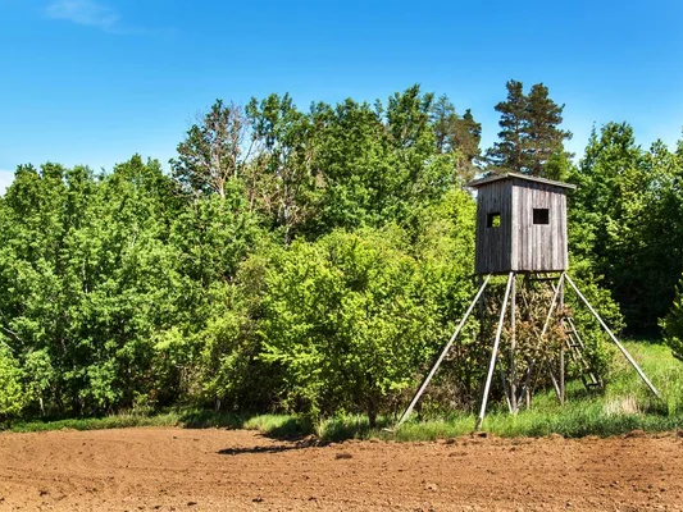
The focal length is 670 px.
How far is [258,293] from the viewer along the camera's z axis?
3017 centimetres

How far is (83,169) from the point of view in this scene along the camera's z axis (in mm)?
43417

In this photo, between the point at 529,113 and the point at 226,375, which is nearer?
the point at 226,375

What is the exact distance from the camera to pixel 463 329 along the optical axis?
24.3 meters

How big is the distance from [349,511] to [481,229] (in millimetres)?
13058

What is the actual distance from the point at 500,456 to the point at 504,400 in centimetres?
763

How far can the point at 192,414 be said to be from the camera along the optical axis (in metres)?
30.2

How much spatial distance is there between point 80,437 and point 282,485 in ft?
47.1

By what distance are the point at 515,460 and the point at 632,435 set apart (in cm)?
365

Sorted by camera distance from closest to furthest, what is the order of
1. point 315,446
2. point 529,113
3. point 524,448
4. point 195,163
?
point 524,448
point 315,446
point 195,163
point 529,113

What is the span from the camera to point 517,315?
23.6 meters

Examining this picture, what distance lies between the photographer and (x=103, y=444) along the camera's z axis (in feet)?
76.8

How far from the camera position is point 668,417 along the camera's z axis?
18128 millimetres

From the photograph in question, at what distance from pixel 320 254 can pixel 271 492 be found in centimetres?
1466

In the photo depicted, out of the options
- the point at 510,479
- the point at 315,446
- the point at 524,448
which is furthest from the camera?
the point at 315,446

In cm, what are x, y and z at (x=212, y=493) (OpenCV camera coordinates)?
(-289, 531, 1486)

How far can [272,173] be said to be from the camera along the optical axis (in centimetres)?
4519

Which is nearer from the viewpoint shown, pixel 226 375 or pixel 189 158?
pixel 226 375

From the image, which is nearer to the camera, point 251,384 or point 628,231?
point 251,384

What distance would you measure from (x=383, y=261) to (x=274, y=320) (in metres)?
4.27

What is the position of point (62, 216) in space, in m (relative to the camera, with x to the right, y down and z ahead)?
(-15.08, -2.11, 35.78)

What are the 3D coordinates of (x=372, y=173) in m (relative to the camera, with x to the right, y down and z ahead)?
(2.00, -5.39, 43.43)

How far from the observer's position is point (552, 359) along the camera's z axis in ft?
76.9
